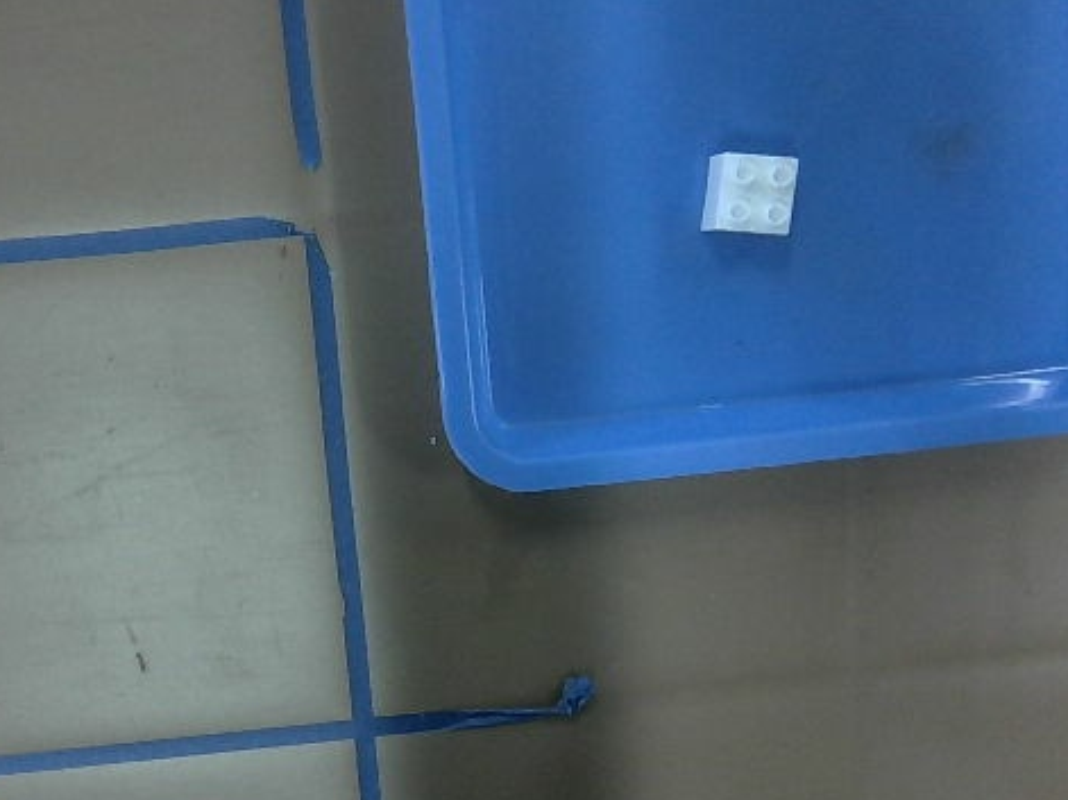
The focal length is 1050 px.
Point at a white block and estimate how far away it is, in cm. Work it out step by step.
Location: (749, 186)
Edges: (708, 190), (792, 197)
Apparent size = √((792 − 708)² + (197 − 190)²) = 84 px
Physical size ≈ 3.6 cm
Depth = focal length × physical size / apparent size = 1050 × 3.6 / 84 = 45.0 cm
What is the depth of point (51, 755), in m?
0.51
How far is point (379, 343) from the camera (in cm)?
47.7
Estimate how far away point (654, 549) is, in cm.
49.7
